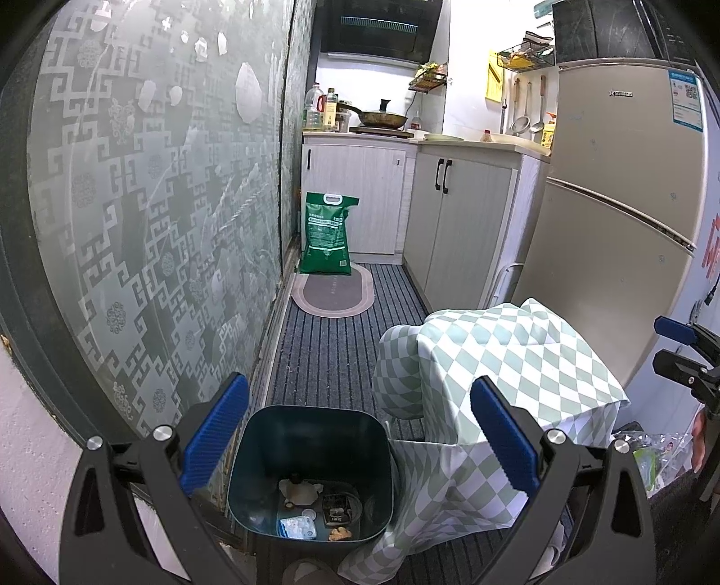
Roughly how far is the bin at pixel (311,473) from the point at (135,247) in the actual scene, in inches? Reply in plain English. The point at (135,247) lies at a distance from the bin at pixel (311,473) of about 21.2 inches.
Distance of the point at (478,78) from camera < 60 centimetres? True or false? False
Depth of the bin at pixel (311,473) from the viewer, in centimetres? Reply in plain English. The bin at pixel (311,473) has a depth from the camera of 50.5 centimetres.
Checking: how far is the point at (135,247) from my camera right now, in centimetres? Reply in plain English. In camera coordinates, the point at (135,247) has a depth of 19.4 centimetres.
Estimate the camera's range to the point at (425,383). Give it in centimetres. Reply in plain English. The point at (425,383) is at a depth of 30.5 centimetres.
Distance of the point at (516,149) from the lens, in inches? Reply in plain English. In this image, the depth of the point at (516,149) is roughly 19.2 inches.
